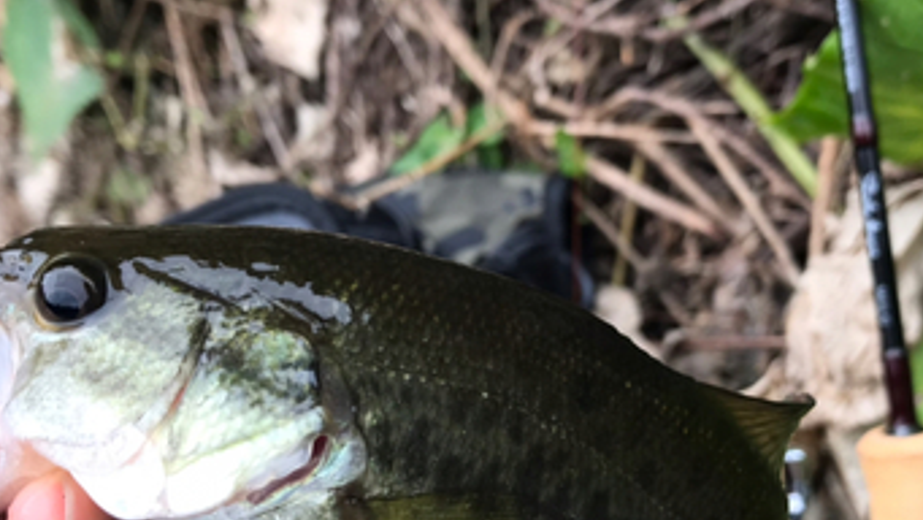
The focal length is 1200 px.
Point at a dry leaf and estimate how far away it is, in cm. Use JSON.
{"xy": [851, 310], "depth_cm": 28.9}
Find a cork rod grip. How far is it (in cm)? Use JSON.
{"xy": [913, 491], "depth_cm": 22.8}
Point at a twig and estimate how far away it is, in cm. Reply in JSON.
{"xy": [431, 4], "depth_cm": 38.1}
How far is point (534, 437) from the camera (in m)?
0.184
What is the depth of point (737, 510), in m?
0.199
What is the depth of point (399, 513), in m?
0.180
